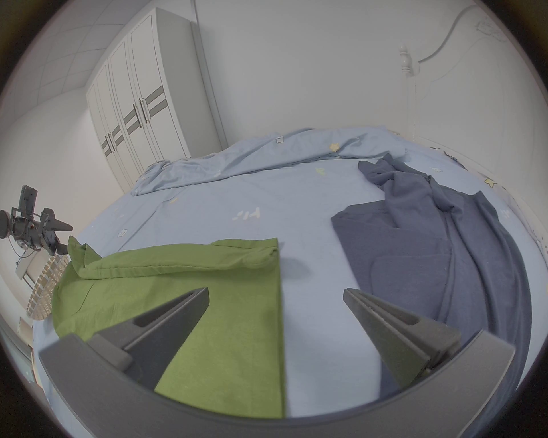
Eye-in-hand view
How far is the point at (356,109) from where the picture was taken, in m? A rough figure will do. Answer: About 0.99 m.
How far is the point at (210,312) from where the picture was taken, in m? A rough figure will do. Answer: About 0.12 m.
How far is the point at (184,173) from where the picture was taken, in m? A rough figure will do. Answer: About 0.55 m.
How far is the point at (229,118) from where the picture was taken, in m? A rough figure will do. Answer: About 1.26 m.
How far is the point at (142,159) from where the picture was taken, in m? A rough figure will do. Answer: About 1.13 m.
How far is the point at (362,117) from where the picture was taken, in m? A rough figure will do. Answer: About 1.02 m.
